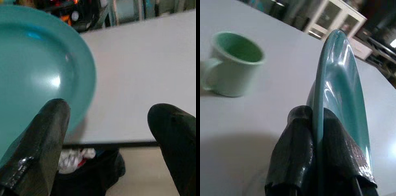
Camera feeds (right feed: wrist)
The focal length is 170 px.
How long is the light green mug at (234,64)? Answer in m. 0.108 meters
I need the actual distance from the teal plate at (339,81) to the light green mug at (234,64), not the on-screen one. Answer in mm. 147 millimeters
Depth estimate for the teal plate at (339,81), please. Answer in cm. 20.0 centimeters
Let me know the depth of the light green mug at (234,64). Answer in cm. 23.6 centimeters
